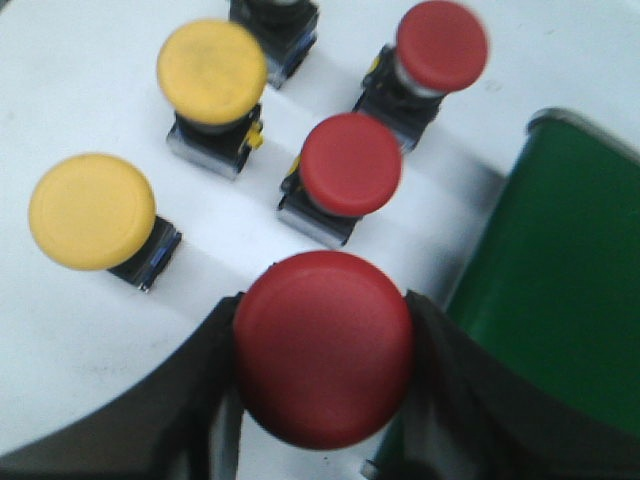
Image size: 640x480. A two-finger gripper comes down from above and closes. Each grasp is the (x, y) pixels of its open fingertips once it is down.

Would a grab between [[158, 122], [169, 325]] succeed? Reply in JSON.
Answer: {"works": false, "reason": "blocked"}

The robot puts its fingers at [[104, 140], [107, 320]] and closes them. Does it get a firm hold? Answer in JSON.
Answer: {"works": true}

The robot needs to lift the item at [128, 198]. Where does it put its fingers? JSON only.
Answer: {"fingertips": [[54, 293], [168, 167]]}

